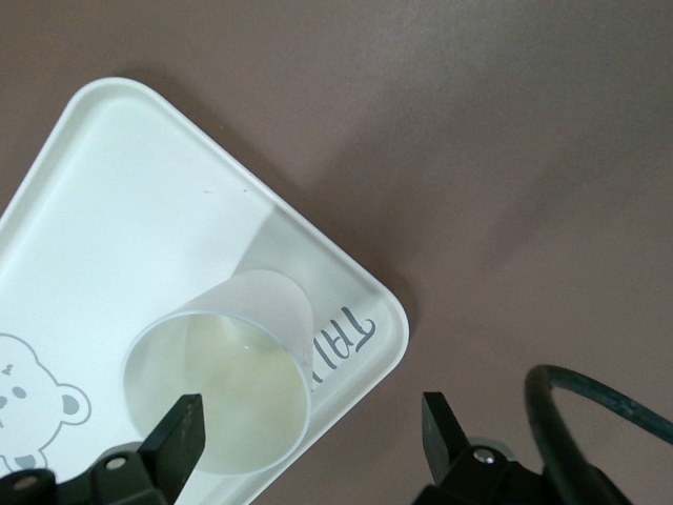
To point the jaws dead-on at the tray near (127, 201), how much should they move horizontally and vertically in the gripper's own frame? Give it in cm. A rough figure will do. Left 11 cm; up 8 cm.
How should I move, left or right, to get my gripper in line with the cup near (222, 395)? Left.
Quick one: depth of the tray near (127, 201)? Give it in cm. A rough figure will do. 22 cm.
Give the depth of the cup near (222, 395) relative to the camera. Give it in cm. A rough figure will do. 20 cm.
